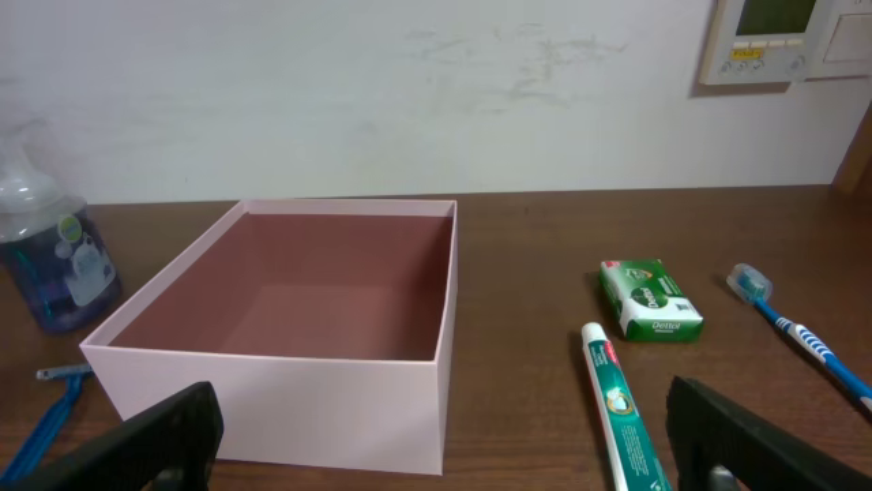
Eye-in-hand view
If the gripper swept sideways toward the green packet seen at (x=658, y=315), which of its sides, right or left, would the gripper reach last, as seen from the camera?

right

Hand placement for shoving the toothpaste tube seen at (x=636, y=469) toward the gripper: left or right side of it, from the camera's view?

right

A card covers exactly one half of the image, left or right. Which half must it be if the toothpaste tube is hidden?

right

